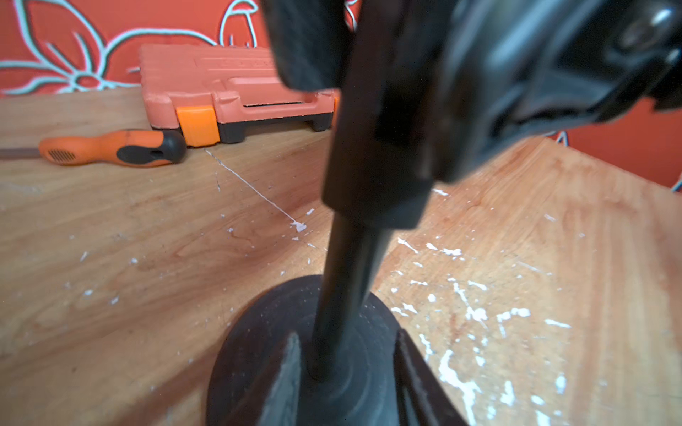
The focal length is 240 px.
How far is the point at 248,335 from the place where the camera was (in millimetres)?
144

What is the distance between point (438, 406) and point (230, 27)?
0.577 meters

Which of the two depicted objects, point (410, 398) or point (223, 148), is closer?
point (410, 398)

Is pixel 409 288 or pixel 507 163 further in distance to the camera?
pixel 507 163

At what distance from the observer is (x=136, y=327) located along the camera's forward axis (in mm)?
142

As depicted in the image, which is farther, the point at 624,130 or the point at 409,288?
the point at 624,130

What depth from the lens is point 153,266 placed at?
6.70 inches

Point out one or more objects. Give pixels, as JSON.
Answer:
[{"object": "pole", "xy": [344, 277]}]

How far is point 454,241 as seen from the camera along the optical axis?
238 millimetres

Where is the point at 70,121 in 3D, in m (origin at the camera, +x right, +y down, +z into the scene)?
(-0.318, -0.092, 0.275)

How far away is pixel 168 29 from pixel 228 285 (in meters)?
0.436

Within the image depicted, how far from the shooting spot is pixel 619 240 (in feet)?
0.927

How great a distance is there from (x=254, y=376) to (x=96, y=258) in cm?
14.1

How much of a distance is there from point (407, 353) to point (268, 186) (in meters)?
0.208

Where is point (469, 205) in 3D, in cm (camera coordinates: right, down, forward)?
(14.9, -0.1, 28.6)

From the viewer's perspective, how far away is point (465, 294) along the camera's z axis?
7.70 inches

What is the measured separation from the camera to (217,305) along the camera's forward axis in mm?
158

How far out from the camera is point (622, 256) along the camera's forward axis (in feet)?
0.864
